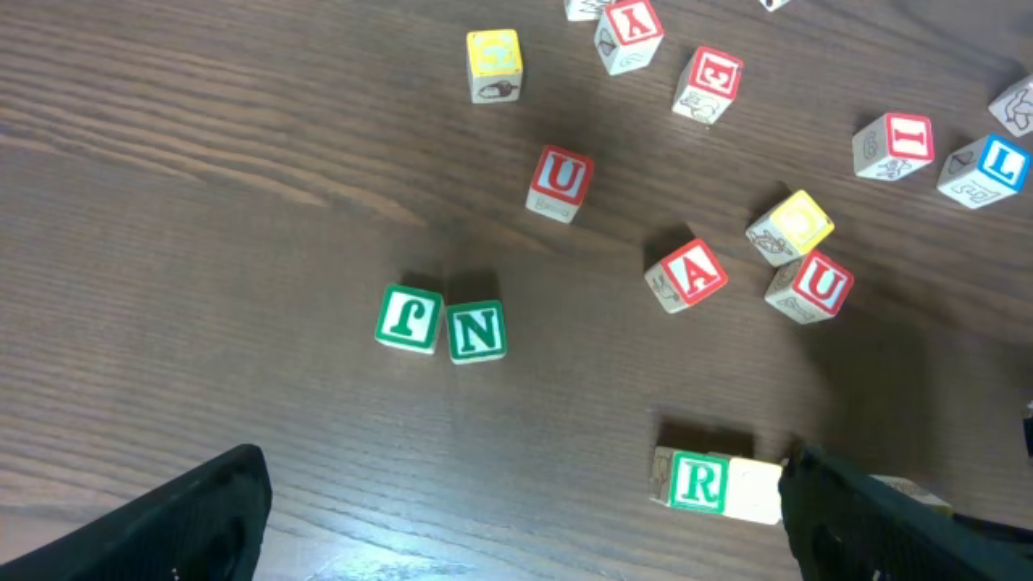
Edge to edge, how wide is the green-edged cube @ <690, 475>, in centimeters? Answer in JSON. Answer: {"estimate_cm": 3.8}
